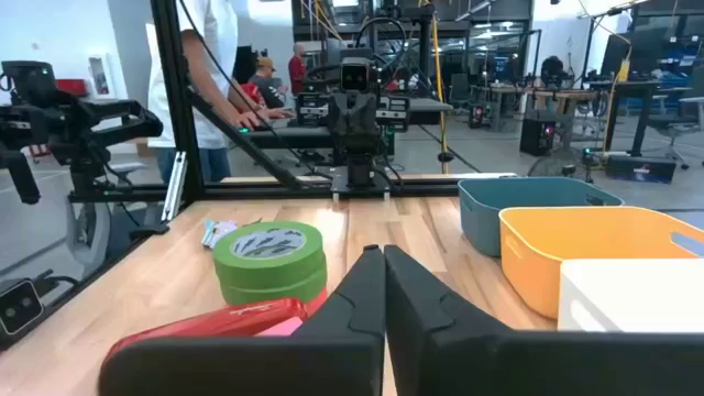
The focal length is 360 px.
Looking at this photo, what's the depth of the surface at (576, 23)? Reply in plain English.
The range from the camera to the surface at (576, 23) is 14.8 feet.
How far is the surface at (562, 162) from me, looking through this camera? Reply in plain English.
Measured from the camera, the surface at (562, 162) is 8.6 feet away.
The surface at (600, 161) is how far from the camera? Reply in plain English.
The z-distance from the camera to the surface at (600, 161) is 11.9 feet.
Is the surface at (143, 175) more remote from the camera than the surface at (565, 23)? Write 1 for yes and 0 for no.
0
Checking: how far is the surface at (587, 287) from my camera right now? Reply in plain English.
The distance between the lens and the surface at (587, 287) is 1.0 feet.
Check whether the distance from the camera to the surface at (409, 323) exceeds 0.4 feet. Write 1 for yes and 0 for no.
0
